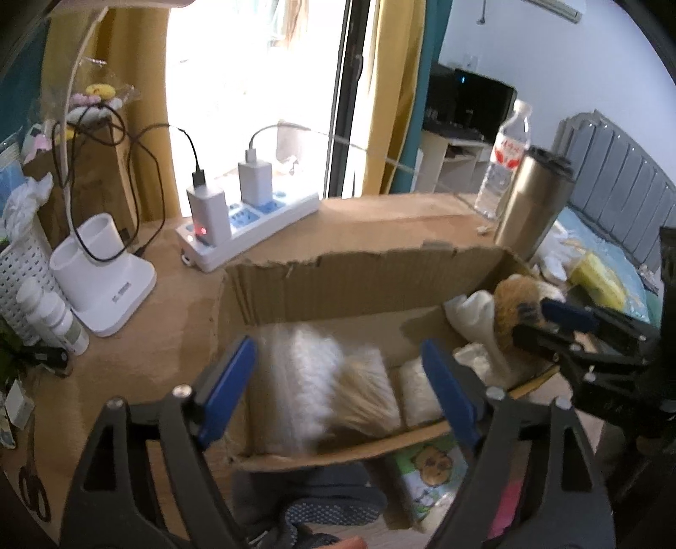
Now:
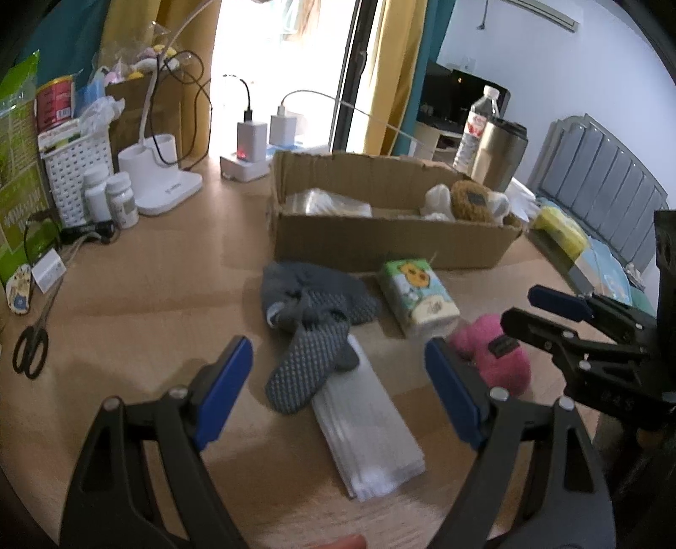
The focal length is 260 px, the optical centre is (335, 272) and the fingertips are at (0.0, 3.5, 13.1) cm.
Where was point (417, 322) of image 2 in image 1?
[426, 531]
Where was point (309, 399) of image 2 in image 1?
out of view
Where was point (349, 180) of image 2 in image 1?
[344, 288]
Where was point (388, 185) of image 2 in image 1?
[403, 283]
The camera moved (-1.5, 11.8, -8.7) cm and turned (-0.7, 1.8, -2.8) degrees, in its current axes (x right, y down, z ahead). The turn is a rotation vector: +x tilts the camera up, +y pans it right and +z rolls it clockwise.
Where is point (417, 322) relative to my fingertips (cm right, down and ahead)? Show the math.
In image 1: (426, 531)
Lens distortion: too large to triangulate
Estimated depth: about 17.8 cm
Right of the camera: about 5.9 cm
Down from the camera: about 3.6 cm
Offset = (right, down, depth) - fingertips = (5.9, 3.6, 17.8) - (0.0, 3.5, 13.1) = (5.9, 0.1, 4.7) cm
Between the fingers? no
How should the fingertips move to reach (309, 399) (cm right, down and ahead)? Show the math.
In image 1: out of view, so can't triangulate
Estimated depth: about 13.6 cm
Right of the camera: about -1.5 cm
Down from the camera: about 7.3 cm
Offset = (right, down, depth) - fingertips = (-1.5, 7.3, 13.6) - (0.0, 3.5, 13.1) = (-1.5, 3.8, 0.5) cm
Between the fingers? no
